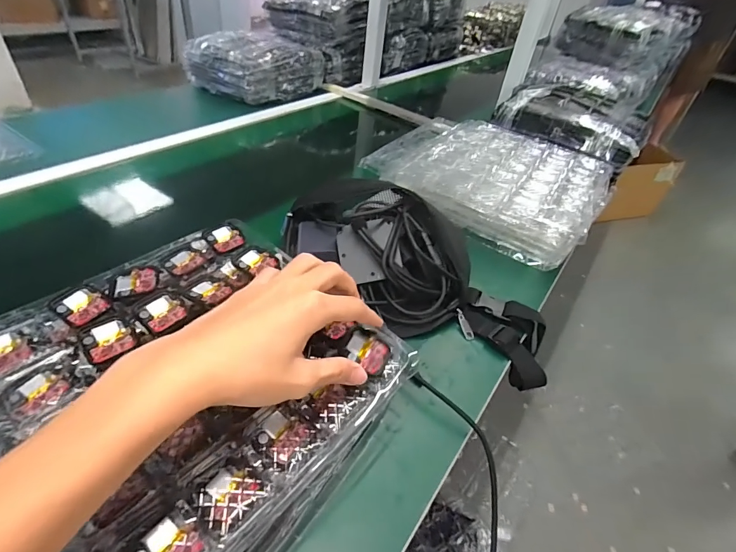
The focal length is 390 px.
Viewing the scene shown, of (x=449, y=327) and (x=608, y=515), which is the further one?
(x=608, y=515)

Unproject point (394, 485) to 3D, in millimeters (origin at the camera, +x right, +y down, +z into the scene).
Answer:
(23, 186, 346)

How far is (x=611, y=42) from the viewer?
1273 millimetres

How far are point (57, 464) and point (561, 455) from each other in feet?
4.245

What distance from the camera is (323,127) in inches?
50.63

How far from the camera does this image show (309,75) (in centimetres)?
108.5

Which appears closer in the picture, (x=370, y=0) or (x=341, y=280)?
(x=341, y=280)

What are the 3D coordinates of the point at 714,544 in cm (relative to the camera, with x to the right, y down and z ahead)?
(84.6, 65.7, 95.1)

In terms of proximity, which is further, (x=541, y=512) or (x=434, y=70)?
(x=434, y=70)

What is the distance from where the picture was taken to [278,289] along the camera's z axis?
0.275 meters

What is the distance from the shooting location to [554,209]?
0.581m

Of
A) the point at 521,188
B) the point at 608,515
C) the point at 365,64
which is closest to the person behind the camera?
the point at 521,188

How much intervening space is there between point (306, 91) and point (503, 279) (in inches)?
33.31

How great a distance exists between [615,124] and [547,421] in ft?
2.859

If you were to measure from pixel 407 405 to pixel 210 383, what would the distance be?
239 mm

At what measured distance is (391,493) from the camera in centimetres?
34.0

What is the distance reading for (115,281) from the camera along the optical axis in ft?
1.240

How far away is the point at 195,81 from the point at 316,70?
325mm

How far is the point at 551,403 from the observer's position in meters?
1.247

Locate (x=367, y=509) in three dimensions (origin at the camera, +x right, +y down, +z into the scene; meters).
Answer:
(0.000, 0.197, 0.327)

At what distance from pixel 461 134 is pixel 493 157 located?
0.118m

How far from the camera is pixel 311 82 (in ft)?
3.631

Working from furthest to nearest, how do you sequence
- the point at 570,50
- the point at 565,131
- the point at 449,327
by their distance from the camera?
the point at 570,50, the point at 565,131, the point at 449,327
